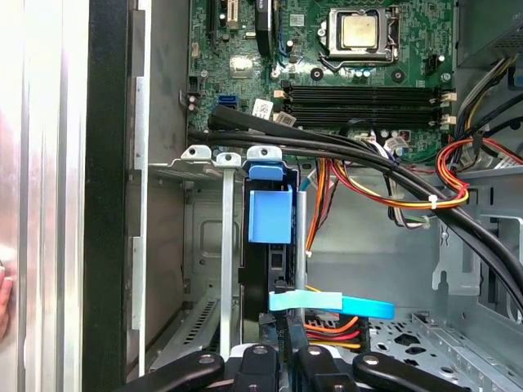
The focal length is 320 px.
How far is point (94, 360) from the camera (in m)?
0.146
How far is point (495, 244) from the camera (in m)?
0.196
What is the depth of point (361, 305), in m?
0.155
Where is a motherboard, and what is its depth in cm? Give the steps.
Position in the image: (356, 67)
Opposite edges: (189, 80), (452, 80)
Apparent size = 452 - 189 = 263 px
True size ≈ 24.2 cm
Distance = focal length * true size / apparent size = 320 * 24.2 / 263 = 29.4 cm
